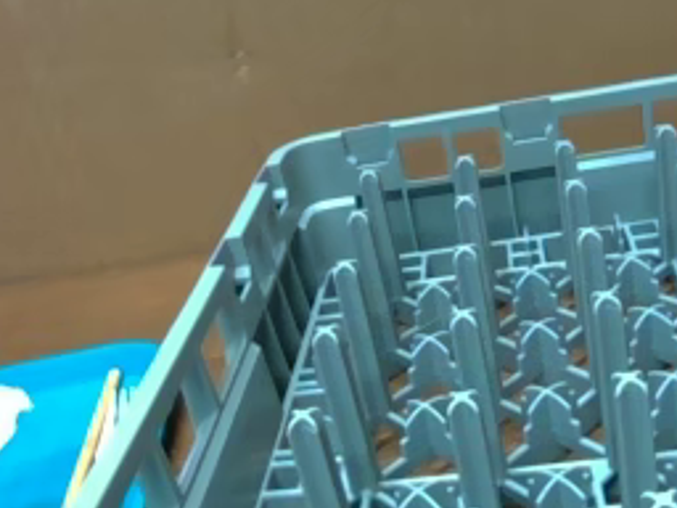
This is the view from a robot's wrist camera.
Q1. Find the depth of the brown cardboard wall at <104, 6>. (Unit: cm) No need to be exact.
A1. ~59 centimetres

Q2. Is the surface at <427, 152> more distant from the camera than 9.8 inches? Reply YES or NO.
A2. YES

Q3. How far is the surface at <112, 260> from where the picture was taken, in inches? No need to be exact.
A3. ~27 inches

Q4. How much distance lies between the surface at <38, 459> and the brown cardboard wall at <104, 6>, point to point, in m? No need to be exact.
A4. ~0.30 metres

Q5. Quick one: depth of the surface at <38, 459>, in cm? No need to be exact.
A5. ~46 centimetres

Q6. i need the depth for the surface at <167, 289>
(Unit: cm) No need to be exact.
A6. ~62 centimetres

